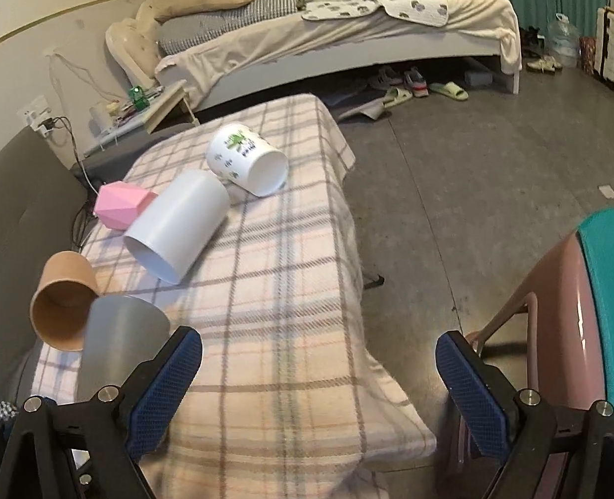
Operator: the spot at (405,278) further than 100cm from cam
Yes or no?
Robot: No.
Operator: Is the spot at (267,193) more distant from the camera than 80cm? Yes or no?
Robot: No.
Operator: Tell me the distance from the camera to the spot at (149,70).
Robot: Around 132.5cm.
